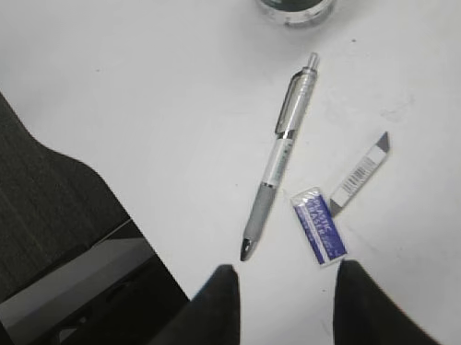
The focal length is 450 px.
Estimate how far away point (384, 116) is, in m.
0.29
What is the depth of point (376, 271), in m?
0.30
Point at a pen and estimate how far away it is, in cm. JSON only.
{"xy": [279, 156], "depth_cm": 29.7}
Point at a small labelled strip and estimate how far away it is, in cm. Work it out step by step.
Location: (360, 169)
Edge pixels: (330, 210), (389, 140)
Size in the image = sqrt((389 - 330)^2 + (210 - 140)^2) = 92 px
Physical size ≈ 6.0 cm
Depth = focal length * physical size / size in the image = 450 * 6.0 / 92 = 29.3 cm
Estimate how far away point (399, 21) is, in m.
0.29
